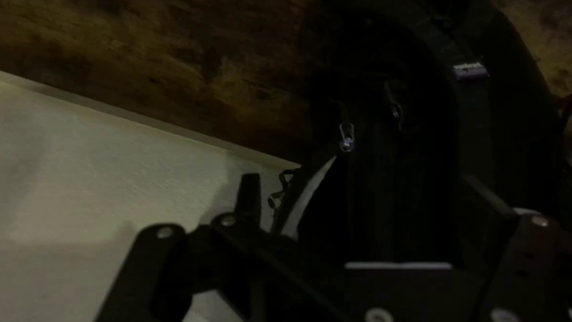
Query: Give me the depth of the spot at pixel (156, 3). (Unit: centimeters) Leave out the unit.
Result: 47.1
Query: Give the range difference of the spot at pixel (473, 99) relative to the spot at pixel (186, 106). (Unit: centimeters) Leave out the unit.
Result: -25.9
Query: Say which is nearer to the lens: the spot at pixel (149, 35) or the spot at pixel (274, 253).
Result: spot at pixel (274, 253)
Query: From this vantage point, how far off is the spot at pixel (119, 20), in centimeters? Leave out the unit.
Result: 48.0
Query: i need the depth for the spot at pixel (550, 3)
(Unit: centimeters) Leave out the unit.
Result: 46.0
